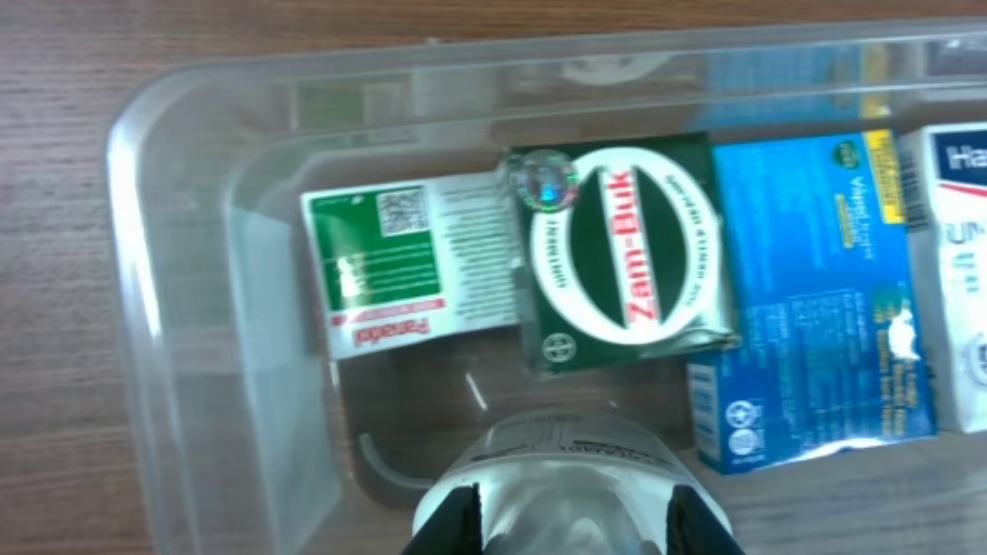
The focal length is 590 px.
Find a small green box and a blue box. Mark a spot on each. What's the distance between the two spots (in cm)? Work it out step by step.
Small green box: pixel (624, 286), depth ≈ 16.8 cm
Blue box: pixel (815, 392), depth ≈ 19.9 cm
Gap in the image plane ≈ 7.5 cm
Depth gap = 19.9 − 16.8 = 3.1 cm
Straight-line distance = √(gap in the image plane² + depth gap²) = √(7.5² + 3.1²) = 8.1 cm
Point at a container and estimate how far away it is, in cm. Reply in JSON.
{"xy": [297, 444], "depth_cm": 20.6}
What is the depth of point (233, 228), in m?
0.202
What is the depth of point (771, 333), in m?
0.195
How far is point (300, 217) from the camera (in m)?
0.206
